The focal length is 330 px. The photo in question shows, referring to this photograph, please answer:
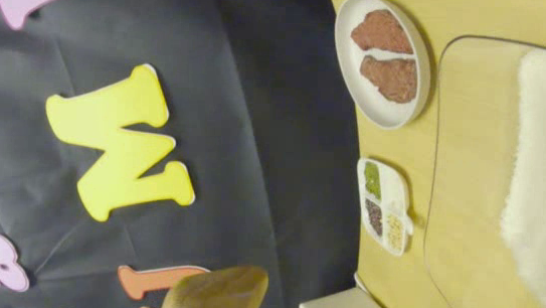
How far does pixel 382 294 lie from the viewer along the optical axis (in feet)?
1.954

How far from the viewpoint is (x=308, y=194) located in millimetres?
770

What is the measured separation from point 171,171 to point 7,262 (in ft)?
2.178

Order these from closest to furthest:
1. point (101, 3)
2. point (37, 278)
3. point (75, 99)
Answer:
point (101, 3) < point (75, 99) < point (37, 278)

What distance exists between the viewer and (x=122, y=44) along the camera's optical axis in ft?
1.977

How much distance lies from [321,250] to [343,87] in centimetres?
46.4

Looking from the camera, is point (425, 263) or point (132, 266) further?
point (132, 266)

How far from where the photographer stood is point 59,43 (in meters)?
0.573

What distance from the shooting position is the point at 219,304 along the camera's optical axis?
8.1cm

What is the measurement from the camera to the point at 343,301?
0.630 metres

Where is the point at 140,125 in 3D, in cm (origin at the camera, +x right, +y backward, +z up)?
(-28.9, -67.7, 7.8)

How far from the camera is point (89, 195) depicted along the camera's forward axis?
708 mm

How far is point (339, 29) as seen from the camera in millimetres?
497

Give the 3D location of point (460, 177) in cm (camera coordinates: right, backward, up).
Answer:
(23.4, -35.0, -2.2)

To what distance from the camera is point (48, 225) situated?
71.1cm

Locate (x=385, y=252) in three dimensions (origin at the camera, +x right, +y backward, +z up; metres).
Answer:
(0.227, -0.576, -0.200)

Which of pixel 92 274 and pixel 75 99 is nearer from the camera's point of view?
pixel 75 99

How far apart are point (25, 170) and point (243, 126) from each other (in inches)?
22.58

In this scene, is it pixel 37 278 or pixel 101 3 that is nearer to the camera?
pixel 101 3

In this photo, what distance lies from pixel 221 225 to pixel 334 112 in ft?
1.332

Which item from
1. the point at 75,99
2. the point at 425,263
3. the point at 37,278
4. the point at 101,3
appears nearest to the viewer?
the point at 425,263

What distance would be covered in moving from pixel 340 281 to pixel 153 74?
77.8 centimetres

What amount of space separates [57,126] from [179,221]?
0.402 m
